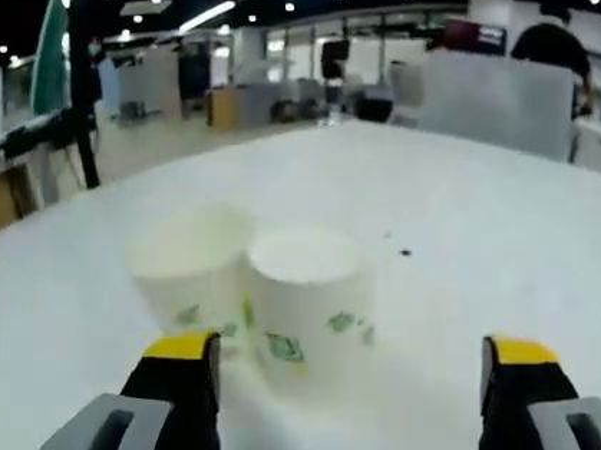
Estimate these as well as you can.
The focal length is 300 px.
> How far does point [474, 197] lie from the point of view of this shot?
Around 14.5 inches.
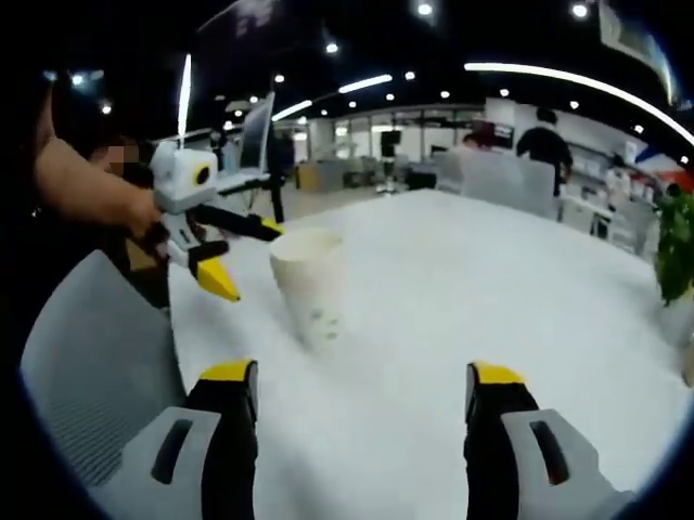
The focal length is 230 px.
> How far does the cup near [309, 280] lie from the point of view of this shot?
Around 7.5 inches.
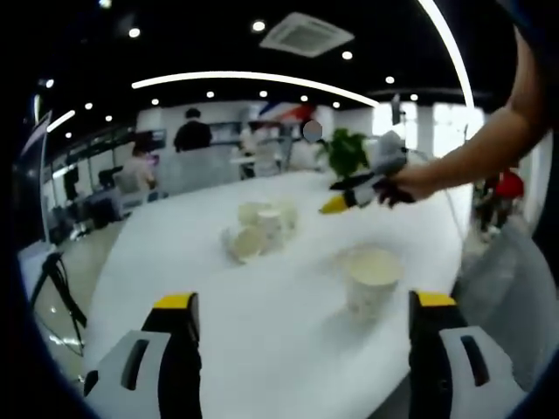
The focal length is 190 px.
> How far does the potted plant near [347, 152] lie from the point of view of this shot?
Around 30.3 inches.
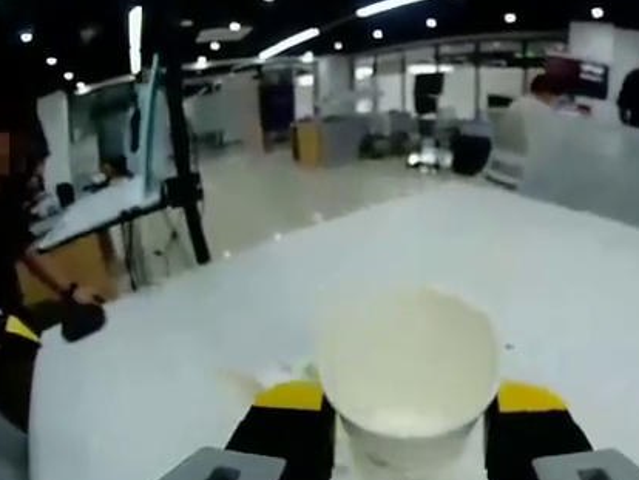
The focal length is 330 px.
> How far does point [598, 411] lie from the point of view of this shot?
Around 7.7 inches.
